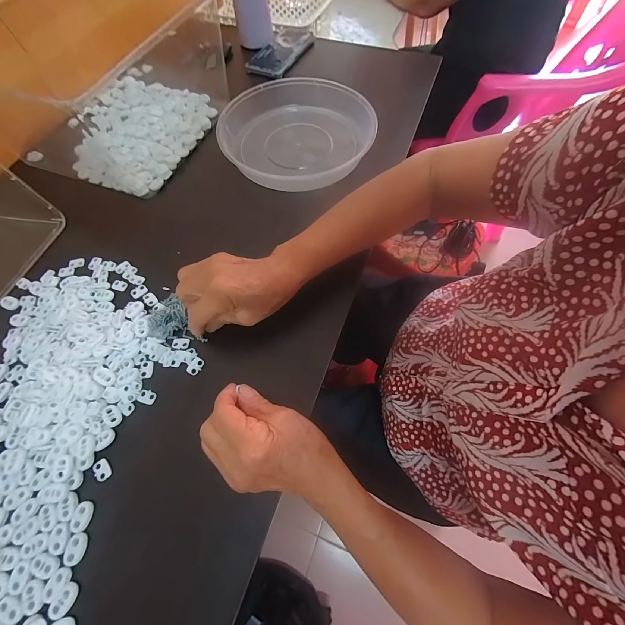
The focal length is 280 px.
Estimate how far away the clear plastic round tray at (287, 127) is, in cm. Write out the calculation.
Opposite edges: (216, 134), (377, 134)
True size ≈ 24.9 cm
Size in pixels = 377 - 216 = 161 px
Distance from the camera = focal length · true size / size in pixels = 280 · 24.9 / 161 = 43.3 cm
